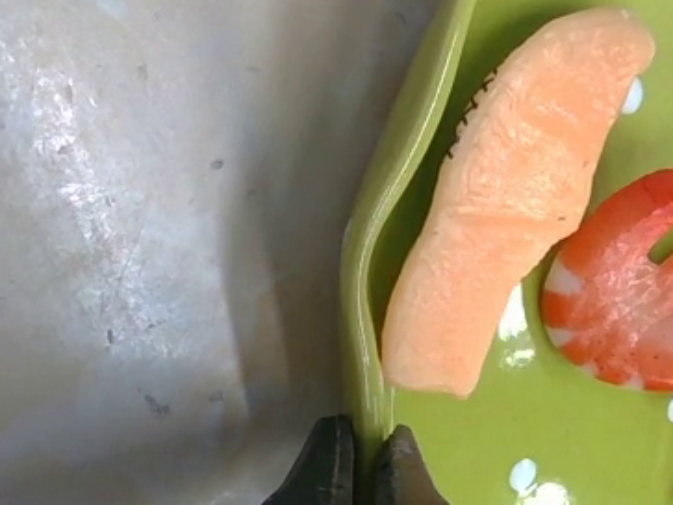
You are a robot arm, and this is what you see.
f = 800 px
Which vertical rule-of-thirds line is the shrimp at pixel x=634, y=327 farther from: right or left?
Left
Swinging the camera to the left, is the shrimp lost from view later or earlier than the middle of the current shot?
Earlier
